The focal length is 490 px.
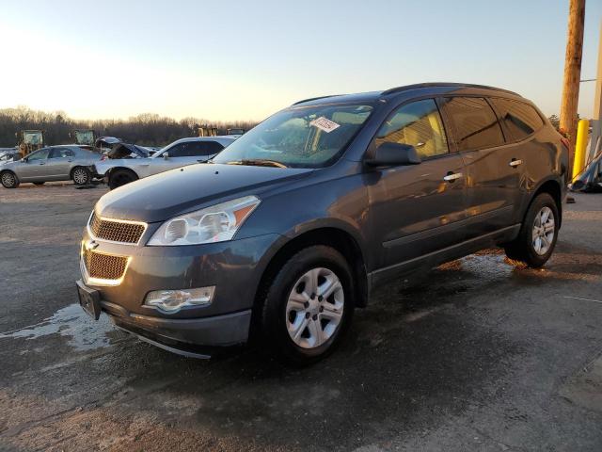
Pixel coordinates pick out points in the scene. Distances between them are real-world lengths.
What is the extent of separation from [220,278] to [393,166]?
1.57m

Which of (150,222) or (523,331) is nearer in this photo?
(150,222)

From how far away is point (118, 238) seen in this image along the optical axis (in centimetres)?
296

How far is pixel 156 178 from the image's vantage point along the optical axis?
12.1 feet

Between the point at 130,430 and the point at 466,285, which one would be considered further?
the point at 466,285

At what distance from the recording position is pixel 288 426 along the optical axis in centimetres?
254

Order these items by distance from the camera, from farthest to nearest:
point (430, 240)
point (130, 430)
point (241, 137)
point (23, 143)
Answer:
point (23, 143), point (241, 137), point (430, 240), point (130, 430)

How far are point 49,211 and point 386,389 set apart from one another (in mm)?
10784

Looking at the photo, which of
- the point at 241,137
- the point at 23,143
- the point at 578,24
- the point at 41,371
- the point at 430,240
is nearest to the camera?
the point at 41,371

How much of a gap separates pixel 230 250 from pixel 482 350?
186 centimetres

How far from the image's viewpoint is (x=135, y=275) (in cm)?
278

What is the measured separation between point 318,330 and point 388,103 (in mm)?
1822

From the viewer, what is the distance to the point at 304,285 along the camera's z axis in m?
3.09

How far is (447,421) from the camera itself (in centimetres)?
254

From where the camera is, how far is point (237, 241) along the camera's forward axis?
109 inches

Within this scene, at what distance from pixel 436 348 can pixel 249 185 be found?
1693 millimetres

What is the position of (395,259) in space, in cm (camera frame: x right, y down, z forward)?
(70, 25, 366)

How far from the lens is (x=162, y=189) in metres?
3.21

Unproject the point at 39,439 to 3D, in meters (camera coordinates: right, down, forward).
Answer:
(-1.33, 1.08, 2.51)

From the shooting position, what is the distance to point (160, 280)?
2719 millimetres

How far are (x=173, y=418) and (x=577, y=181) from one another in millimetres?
11649

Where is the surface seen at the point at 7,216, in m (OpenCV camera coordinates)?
(-6.48, -0.22, 10.91)

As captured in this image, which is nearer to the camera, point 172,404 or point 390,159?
point 172,404
